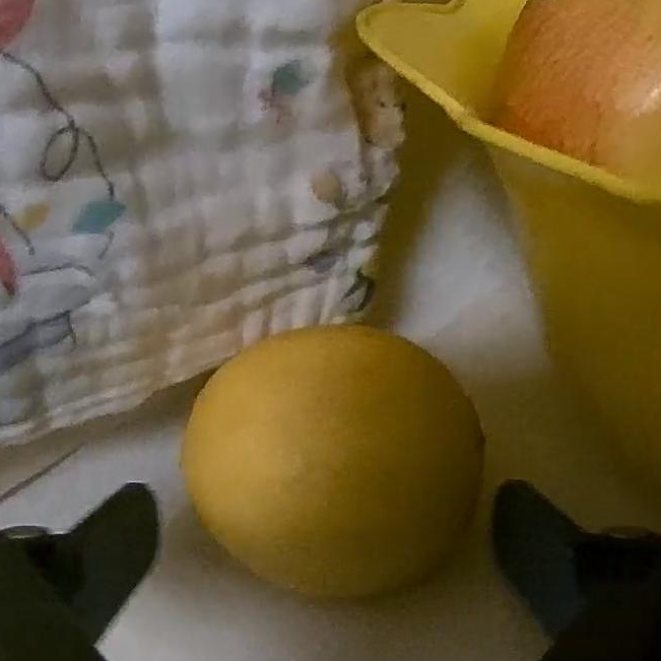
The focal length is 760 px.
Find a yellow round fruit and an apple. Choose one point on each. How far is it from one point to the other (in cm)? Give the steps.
Yellow round fruit: at (334, 448), depth ≈ 13.5 cm
Apple: at (633, 72), depth ≈ 11.1 cm
Offset across the image ≈ 7.9 cm
Depth offset = 13.5 − 11.1 = 2.4 cm
Total distance = √(offset across the image² + depth offset²) = √(7.9² + 2.4²) = 8.3 cm
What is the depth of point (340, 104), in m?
0.14
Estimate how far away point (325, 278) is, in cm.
16.3
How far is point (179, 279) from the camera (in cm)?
13.7
